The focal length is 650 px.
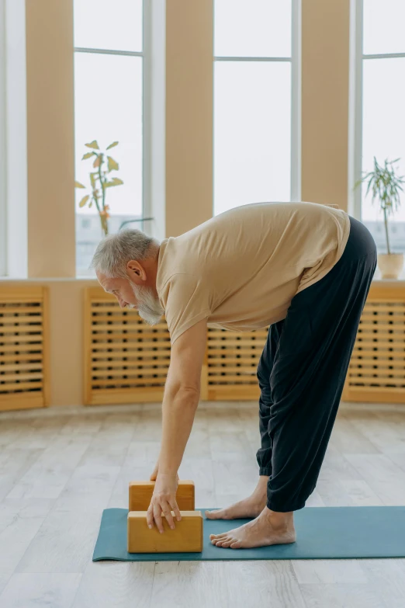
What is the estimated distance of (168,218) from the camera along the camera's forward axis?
4312 millimetres

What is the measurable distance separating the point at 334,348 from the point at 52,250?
258 centimetres

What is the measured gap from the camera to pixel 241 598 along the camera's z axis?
1.71m

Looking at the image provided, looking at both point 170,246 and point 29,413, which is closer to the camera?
point 170,246

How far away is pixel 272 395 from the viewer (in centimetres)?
203

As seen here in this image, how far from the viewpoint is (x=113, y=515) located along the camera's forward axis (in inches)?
91.1

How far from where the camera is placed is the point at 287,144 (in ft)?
15.6

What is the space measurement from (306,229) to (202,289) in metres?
0.38

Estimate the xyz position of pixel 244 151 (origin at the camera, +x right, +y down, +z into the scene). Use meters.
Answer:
(0.31, -1.10, 4.73)

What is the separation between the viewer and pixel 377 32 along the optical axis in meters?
4.66

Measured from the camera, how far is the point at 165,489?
5.96 feet

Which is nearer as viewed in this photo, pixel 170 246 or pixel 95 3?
pixel 170 246

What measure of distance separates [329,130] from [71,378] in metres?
2.33

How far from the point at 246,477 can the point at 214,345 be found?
158 cm

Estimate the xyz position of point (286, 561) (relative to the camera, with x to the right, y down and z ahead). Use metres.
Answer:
(0.25, 0.76, 1.95)

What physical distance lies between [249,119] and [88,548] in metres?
3.47

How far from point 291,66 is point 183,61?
88 cm

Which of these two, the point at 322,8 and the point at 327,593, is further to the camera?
the point at 322,8

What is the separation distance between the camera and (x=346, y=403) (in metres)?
4.31

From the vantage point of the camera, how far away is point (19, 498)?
8.32ft

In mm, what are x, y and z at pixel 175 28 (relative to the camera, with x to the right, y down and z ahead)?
(-174, -1791, 4258)
